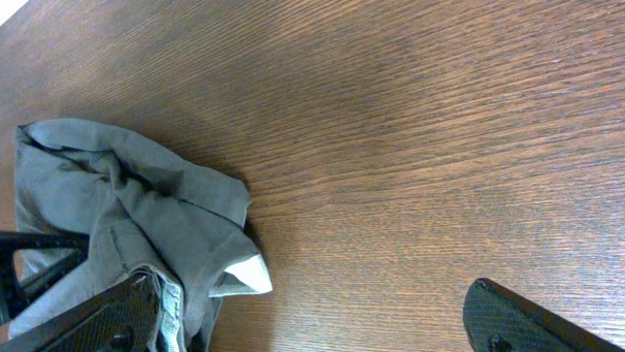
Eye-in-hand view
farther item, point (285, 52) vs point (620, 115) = point (285, 52)
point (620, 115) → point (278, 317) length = 20.9cm
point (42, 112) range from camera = 34.3cm
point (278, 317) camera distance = 22.4cm
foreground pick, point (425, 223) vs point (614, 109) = point (614, 109)
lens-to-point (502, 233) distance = 15.8cm
